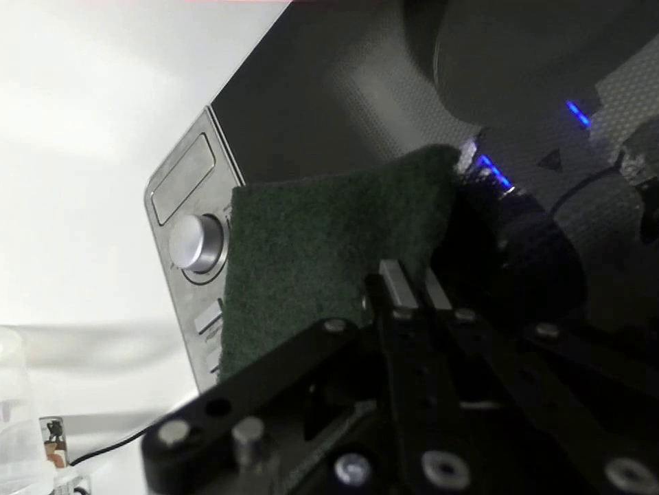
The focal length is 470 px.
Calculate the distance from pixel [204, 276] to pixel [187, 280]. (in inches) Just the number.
0.6
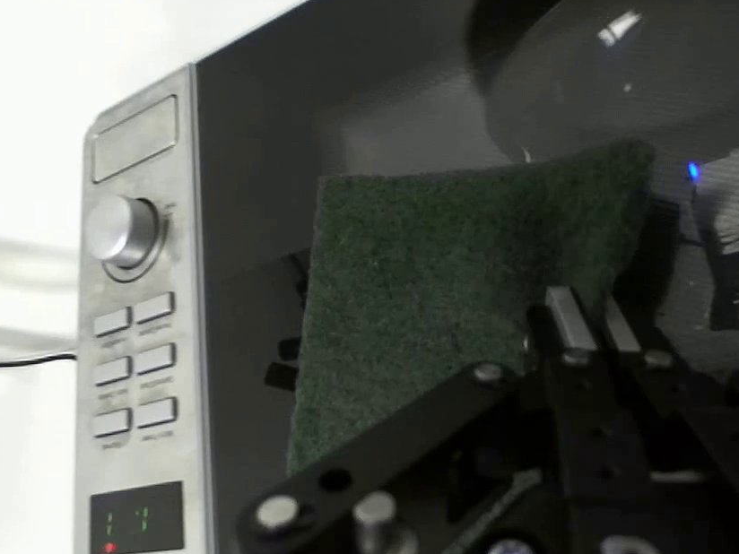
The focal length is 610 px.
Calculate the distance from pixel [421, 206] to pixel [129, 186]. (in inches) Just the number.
6.7
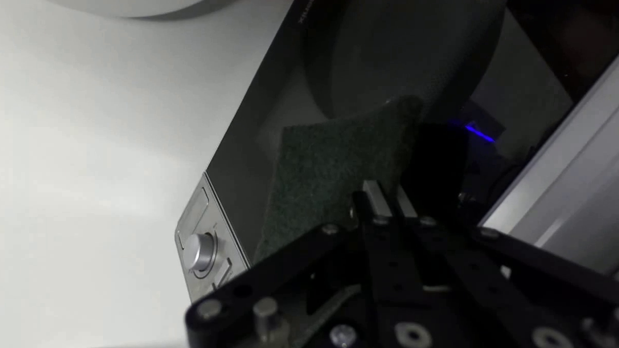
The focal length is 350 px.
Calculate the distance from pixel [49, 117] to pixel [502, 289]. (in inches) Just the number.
12.8
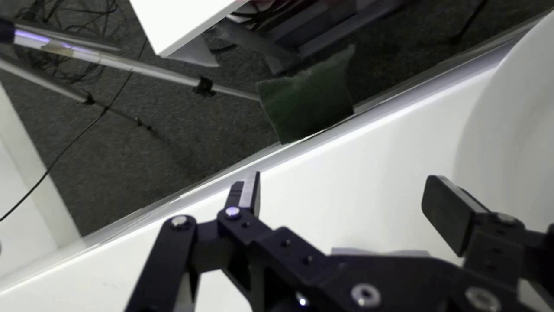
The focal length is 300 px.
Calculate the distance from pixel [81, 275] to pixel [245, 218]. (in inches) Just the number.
13.0
